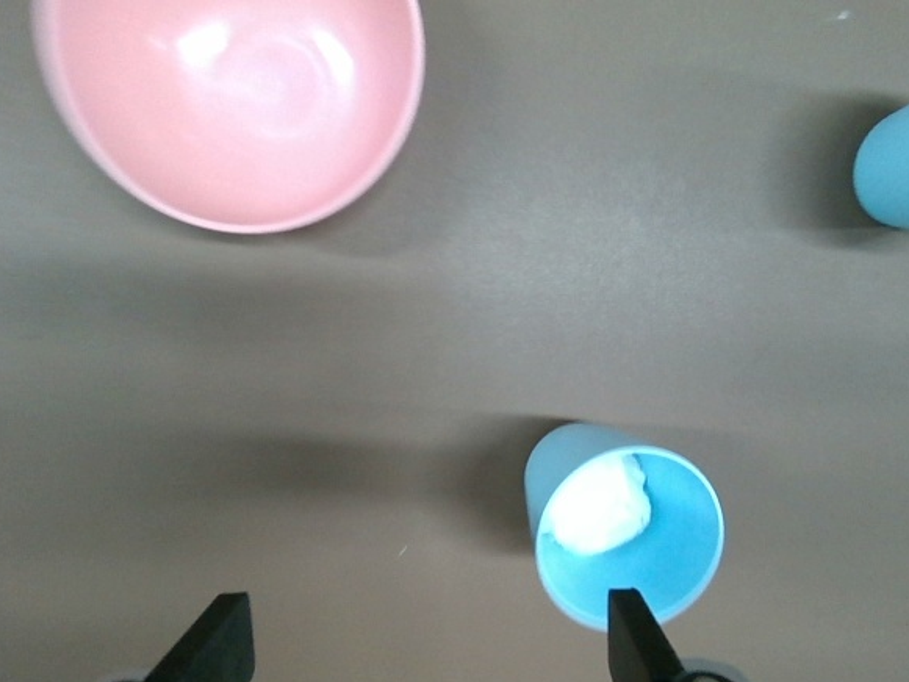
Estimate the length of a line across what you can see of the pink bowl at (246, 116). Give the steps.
Real size ≈ 12.8 cm
Edges: (63, 116), (413, 116)
Size in pixels = 413 − 63 = 350 px
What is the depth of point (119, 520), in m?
0.302
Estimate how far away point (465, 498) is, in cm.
31.5
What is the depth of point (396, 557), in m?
0.318
